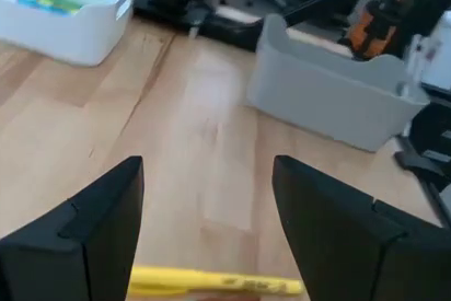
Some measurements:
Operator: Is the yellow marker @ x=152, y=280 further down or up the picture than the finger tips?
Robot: down
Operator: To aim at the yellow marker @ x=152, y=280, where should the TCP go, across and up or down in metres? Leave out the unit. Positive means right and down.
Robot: -0.027, +0.123
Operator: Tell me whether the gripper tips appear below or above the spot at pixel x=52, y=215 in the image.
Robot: above
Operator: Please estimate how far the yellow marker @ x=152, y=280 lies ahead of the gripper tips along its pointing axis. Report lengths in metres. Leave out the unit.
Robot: 0.080
